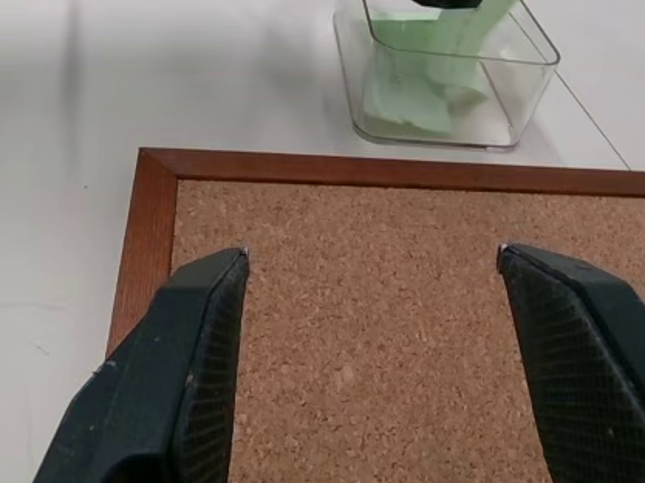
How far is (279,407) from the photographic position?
0.652 ft

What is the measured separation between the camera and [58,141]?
0.28 meters

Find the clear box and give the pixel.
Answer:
(506,95)

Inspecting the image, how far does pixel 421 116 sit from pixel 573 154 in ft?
0.28

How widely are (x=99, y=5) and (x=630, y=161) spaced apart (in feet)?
1.07

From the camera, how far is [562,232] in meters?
0.28

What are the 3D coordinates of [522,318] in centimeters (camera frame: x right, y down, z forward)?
(3.2, 1.2, 9.7)

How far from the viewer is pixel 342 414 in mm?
201

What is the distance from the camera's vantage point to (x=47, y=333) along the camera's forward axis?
21.1 centimetres

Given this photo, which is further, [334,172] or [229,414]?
[334,172]

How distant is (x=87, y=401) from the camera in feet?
0.21

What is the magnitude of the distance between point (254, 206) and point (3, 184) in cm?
10.8

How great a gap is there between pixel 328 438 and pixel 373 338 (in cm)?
4.2

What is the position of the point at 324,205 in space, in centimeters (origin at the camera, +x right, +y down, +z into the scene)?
(0.1, -1.6, 26.4)

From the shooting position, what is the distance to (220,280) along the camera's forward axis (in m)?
0.08

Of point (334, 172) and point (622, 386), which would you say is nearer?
point (622, 386)

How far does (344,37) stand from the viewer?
0.36 metres

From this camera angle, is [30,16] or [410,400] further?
[30,16]
